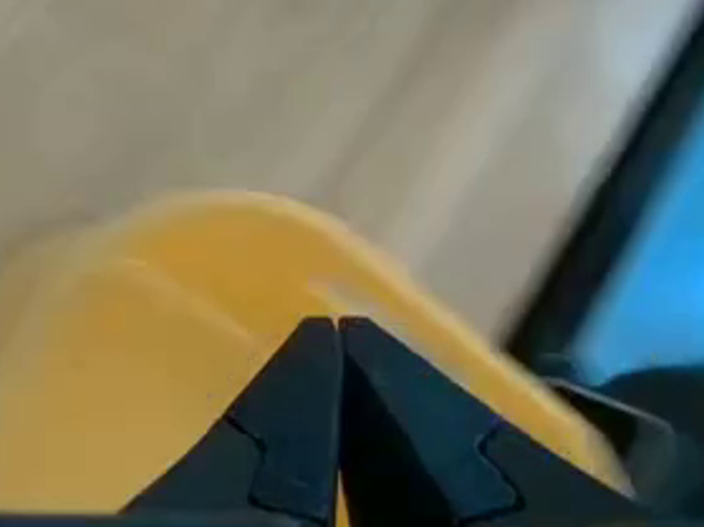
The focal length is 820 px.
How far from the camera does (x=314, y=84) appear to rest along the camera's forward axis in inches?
8.78

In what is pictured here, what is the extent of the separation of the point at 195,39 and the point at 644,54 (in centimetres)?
18.3

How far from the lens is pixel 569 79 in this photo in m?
0.285

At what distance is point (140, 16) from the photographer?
0.623ft

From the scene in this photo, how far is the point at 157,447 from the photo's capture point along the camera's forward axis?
0.203 meters

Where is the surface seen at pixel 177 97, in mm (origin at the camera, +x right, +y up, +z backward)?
(-44, 42, -199)

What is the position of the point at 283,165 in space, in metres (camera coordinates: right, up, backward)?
(-0.019, 0.027, -0.221)

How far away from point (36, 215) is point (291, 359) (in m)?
0.114

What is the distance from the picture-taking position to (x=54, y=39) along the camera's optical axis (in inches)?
7.01

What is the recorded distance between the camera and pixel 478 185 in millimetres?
266

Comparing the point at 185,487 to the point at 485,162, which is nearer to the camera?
the point at 185,487

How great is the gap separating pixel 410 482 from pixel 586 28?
24.9 cm

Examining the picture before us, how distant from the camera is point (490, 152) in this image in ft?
0.877

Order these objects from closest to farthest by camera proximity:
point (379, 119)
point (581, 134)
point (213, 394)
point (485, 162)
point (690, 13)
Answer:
1. point (213, 394)
2. point (379, 119)
3. point (485, 162)
4. point (581, 134)
5. point (690, 13)

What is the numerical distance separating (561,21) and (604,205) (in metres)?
0.068

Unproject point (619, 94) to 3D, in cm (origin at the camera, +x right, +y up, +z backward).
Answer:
(9.5, 6.1, -30.3)

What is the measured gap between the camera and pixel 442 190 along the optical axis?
10.13 inches

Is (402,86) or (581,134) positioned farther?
(581,134)

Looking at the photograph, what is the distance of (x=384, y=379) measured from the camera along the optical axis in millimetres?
86

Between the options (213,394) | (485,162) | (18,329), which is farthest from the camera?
(485,162)

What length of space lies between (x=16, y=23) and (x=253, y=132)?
0.066m

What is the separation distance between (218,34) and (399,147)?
0.068 m
